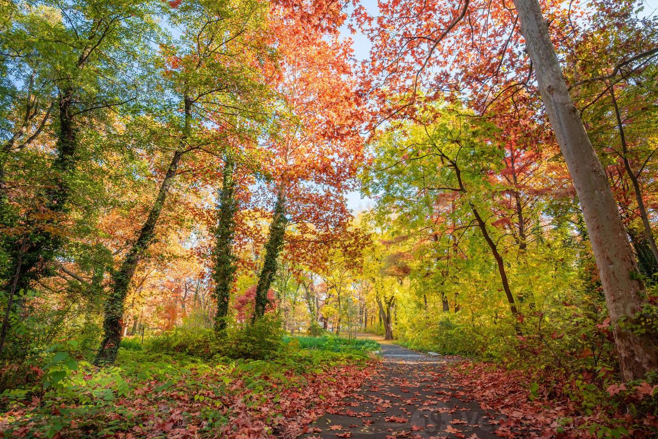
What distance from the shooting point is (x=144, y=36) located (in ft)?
29.4

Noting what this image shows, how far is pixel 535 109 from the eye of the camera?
7.22 m

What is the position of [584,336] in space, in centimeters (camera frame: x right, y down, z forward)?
(385, 175, 436)

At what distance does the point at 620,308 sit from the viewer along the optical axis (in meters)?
3.51

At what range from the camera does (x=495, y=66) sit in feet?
24.1

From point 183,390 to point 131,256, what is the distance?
593cm

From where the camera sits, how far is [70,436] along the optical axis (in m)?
3.31

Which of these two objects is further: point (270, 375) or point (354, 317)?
point (354, 317)

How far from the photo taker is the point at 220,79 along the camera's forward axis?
9468mm

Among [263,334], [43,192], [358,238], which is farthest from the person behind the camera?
[358,238]

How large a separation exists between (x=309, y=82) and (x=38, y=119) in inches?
433

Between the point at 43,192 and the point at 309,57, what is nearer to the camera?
the point at 43,192

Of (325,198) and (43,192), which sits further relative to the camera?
(325,198)

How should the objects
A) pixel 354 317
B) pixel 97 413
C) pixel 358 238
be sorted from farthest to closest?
pixel 354 317
pixel 358 238
pixel 97 413

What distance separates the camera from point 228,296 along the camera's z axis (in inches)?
481

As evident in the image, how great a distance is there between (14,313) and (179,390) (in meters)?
2.70

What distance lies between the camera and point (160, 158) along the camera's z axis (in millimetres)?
10997

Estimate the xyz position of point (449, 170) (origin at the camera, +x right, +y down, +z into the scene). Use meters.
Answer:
(3.89, -1.60, 9.26)

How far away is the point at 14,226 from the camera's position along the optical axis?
6.81m

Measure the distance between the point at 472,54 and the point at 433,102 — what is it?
2.12 m

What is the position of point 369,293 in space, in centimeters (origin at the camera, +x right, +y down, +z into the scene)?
(453, 820, 3294)

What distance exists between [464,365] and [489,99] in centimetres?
863

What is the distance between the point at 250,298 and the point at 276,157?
1682cm
